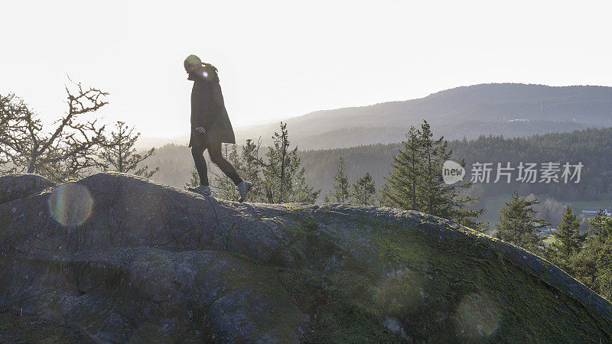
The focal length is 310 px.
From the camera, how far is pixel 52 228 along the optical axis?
17.1 feet

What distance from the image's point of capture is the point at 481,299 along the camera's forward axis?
4.09 meters

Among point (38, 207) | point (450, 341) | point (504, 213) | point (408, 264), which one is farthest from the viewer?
point (504, 213)

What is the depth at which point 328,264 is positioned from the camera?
488 cm

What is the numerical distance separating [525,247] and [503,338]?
3379 centimetres

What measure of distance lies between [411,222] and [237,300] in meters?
3.13

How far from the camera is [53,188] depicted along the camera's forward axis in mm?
5781

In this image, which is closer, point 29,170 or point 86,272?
point 86,272

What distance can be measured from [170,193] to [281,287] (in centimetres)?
268

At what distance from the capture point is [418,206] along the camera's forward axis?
27016 mm

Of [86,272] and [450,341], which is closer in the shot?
[450,341]

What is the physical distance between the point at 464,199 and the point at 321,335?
29.9m

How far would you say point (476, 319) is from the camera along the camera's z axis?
12.8 ft

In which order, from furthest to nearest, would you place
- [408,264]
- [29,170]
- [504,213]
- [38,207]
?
[504,213] > [29,170] > [38,207] > [408,264]

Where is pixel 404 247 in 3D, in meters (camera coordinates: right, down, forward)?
(1.56, 1.19, 4.91)

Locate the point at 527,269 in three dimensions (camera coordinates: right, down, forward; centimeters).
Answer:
(335, 147, 468)

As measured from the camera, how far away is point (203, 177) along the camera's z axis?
686 cm

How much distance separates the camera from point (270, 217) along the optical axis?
5.66 metres

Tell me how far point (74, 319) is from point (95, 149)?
14.0m

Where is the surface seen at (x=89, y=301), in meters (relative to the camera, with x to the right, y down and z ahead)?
(-3.15, 1.89, 4.51)

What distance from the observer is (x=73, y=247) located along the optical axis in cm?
499

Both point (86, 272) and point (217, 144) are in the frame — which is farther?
point (217, 144)

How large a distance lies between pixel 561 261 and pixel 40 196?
102 ft
